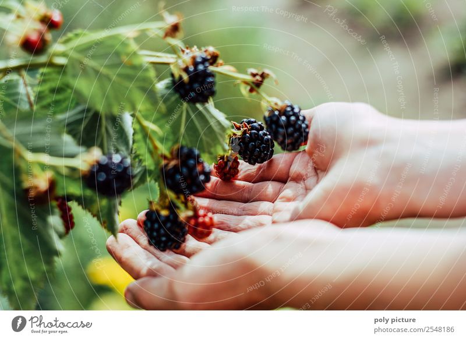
A grasp on the ripe black blackberry @ x=196, y=80 requires a jaw opening of about 0.8 in.
Straight-line distance, the ripe black blackberry @ x=196, y=80 to the green leaf @ x=109, y=74: 1.7 in.
